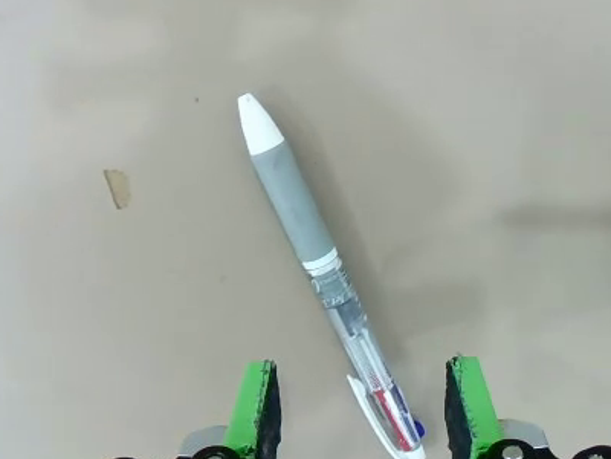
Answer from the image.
Give me the depth of the silver-white pen located at 316,262. -> 15.9 cm or so.
The silver-white pen located at 316,262 and pixel 488,286: distance? -> Around 5.8 cm.
I need the actual distance from pixel 394,326 to pixel 315,32, not the on-screen one. -> 9.4 cm or so.
Under 30 cm from the camera, pixel 394,326? -> yep
distance from camera to pixel 315,32? -> Looks like 14.7 cm.
Report the depth value at pixel 446,8. -> 14.4 cm, roughly.
Measure how far pixel 43,222 and pixel 226,312 are from each other. -> 6.6 cm
How far is pixel 43,222 from me, looking through this camera? -> Depth: 16.5 cm.
